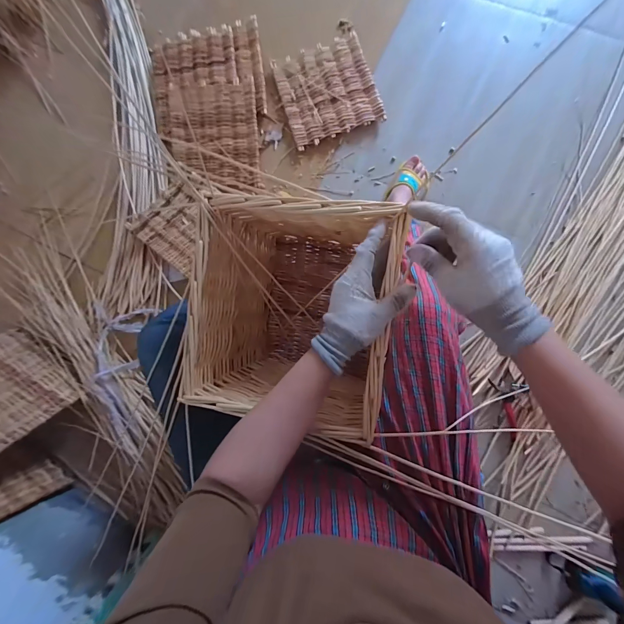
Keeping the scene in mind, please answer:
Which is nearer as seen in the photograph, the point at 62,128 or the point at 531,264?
the point at 531,264

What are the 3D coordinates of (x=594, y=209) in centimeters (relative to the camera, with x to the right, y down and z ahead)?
(71.1, -25.9, 76.9)

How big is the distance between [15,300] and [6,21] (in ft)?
2.95

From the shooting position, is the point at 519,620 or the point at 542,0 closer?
the point at 519,620

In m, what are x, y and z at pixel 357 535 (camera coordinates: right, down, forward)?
(0.054, 0.267, 0.364)

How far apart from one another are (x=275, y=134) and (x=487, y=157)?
59.7 cm

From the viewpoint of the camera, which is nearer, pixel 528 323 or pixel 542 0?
pixel 528 323

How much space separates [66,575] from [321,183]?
44.55 inches

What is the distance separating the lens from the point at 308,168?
0.88m

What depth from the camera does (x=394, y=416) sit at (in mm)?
445

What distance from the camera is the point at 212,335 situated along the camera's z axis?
19.55 inches

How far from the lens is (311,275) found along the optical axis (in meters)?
0.66

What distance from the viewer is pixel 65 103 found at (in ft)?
3.23

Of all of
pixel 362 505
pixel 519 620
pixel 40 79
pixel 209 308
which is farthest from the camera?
pixel 40 79

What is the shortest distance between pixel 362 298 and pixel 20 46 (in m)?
1.43

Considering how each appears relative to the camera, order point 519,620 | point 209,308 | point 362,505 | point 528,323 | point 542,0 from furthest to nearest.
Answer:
point 542,0, point 519,620, point 209,308, point 362,505, point 528,323

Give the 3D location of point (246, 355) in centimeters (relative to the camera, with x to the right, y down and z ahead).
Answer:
(-13.3, 8.9, 62.0)

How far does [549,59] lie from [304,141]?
69.0 centimetres

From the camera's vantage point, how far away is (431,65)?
0.85 m

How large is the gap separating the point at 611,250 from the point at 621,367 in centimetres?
28.7

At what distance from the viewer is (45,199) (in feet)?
3.11

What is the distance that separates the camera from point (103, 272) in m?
0.93

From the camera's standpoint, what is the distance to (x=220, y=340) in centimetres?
52.2
